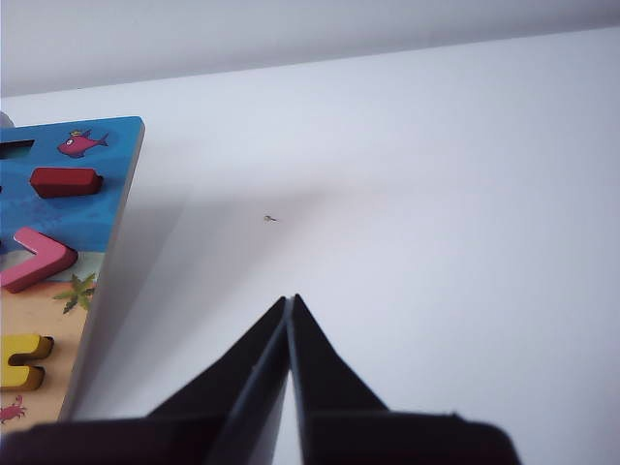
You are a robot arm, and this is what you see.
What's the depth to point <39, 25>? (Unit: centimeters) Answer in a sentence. In camera coordinates, point <39, 25> has a depth of 49.5 cm.
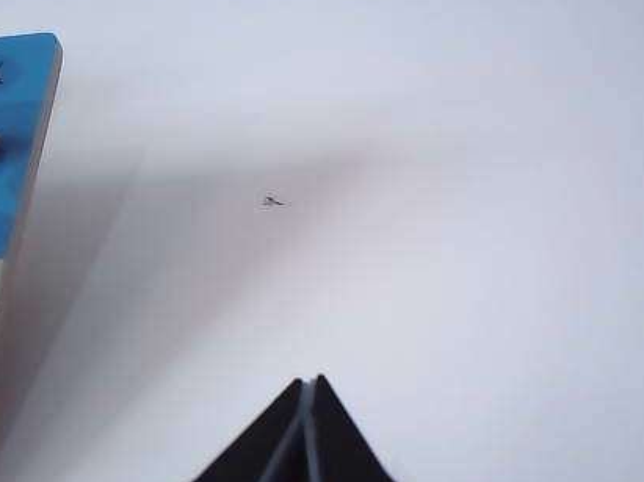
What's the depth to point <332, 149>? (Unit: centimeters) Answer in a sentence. In camera coordinates, point <332, 149> has a depth of 30.4 cm.
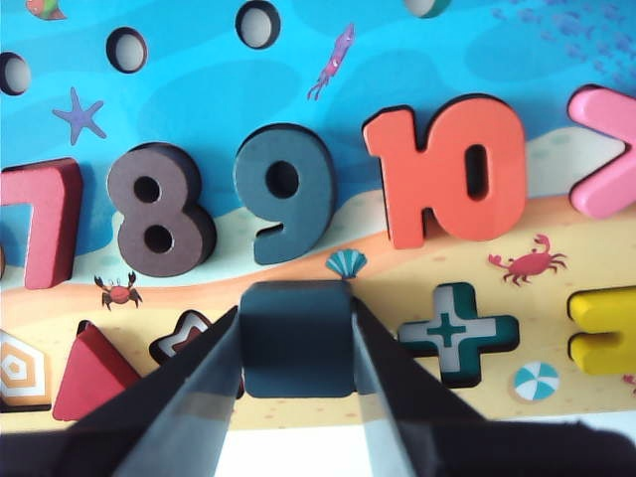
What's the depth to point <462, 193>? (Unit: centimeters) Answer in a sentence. In camera coordinates, point <462, 193> has a depth of 12.2 cm.
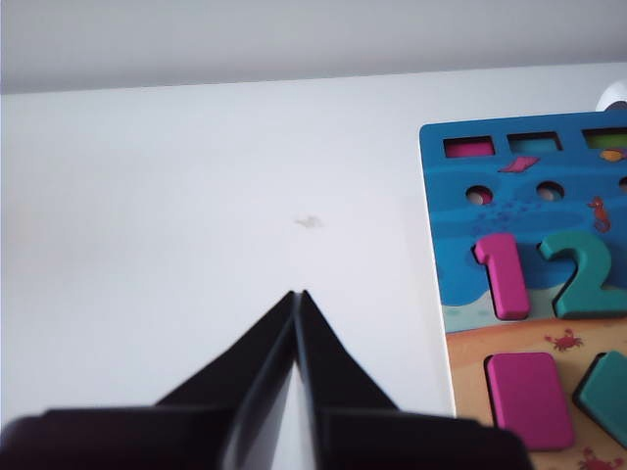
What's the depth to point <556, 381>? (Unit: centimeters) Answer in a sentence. In camera coordinates, point <556, 381> has a depth of 17.3 cm.
